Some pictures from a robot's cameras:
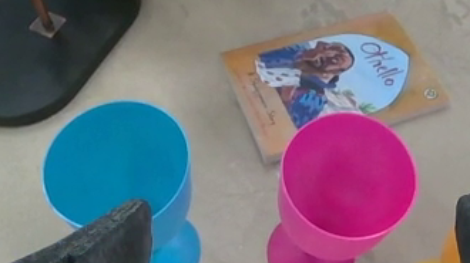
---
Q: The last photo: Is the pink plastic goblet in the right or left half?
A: Right
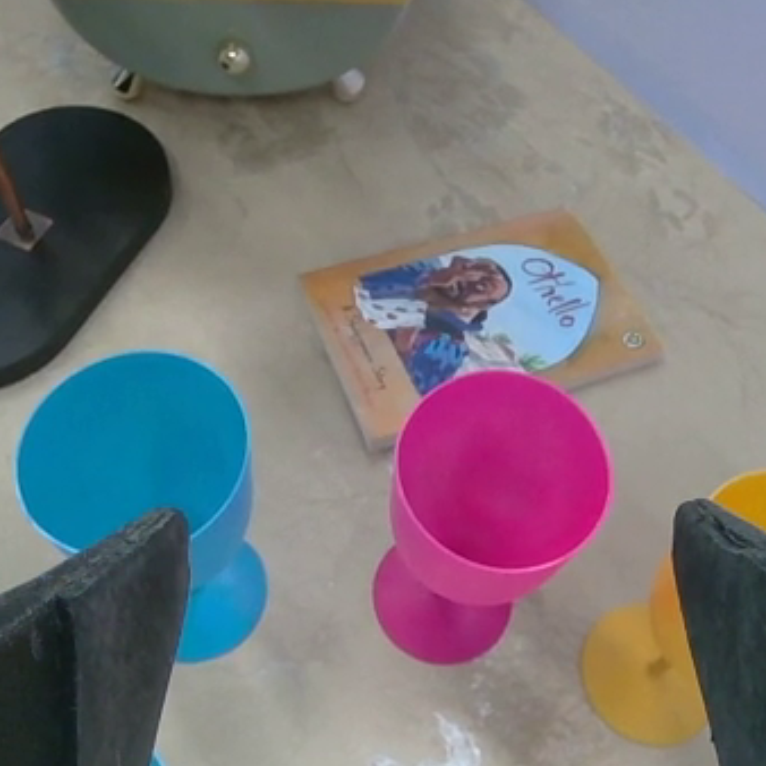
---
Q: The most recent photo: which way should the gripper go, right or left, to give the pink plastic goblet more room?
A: Left
